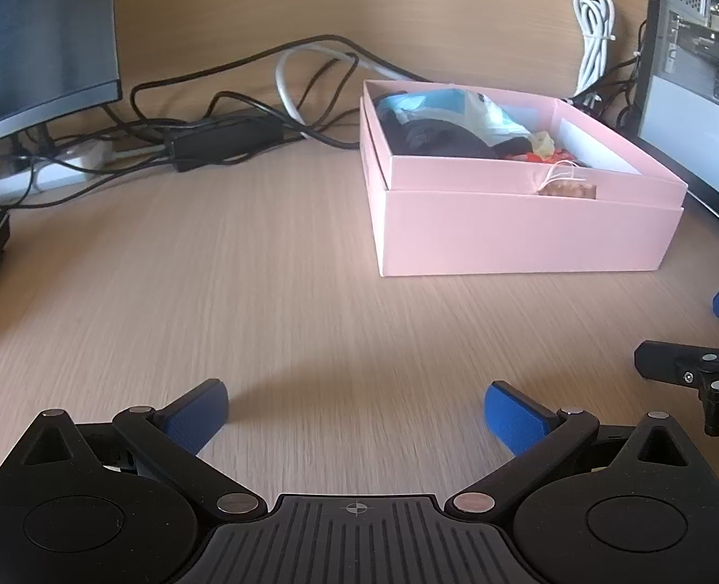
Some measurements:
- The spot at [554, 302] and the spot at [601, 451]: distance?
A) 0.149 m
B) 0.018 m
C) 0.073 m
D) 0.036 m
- A
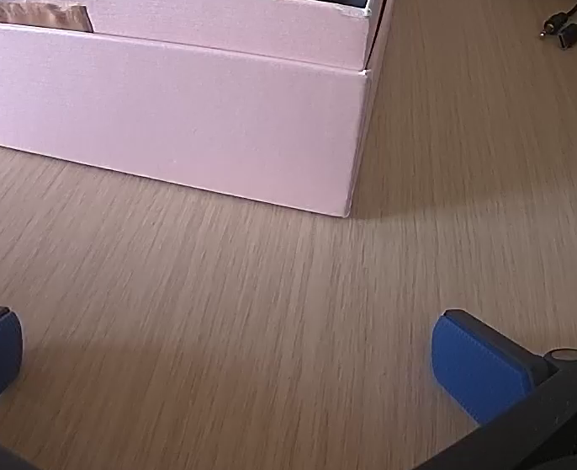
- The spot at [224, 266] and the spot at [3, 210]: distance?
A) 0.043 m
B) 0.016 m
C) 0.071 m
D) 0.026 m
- C
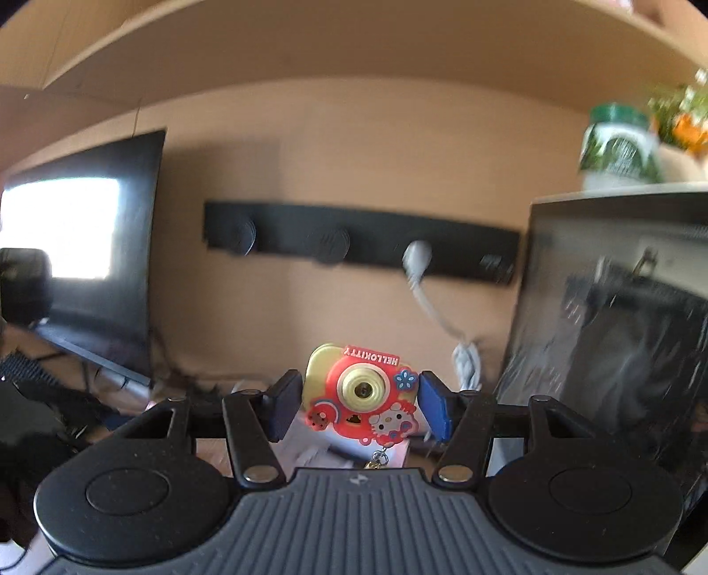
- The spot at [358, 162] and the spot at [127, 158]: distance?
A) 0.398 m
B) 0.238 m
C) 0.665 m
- A
